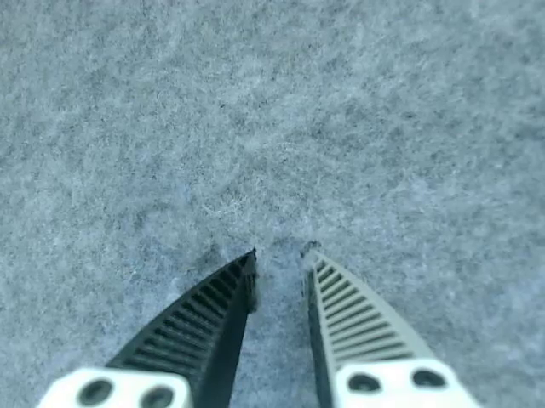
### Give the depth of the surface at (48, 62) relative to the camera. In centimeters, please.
17.8

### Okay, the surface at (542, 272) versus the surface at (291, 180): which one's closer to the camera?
surface at (542, 272)

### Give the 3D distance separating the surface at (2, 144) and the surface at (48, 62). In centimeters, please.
4.9

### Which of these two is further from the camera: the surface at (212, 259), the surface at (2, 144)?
surface at (2, 144)

